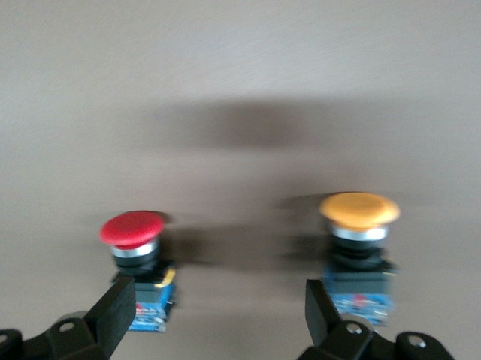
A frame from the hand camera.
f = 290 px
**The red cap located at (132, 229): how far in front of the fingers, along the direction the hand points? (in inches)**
1 in

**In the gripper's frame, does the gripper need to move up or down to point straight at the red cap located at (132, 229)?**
Up

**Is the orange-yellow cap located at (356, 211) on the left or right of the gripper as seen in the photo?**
Right

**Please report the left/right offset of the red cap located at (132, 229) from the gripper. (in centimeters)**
6 cm to the left

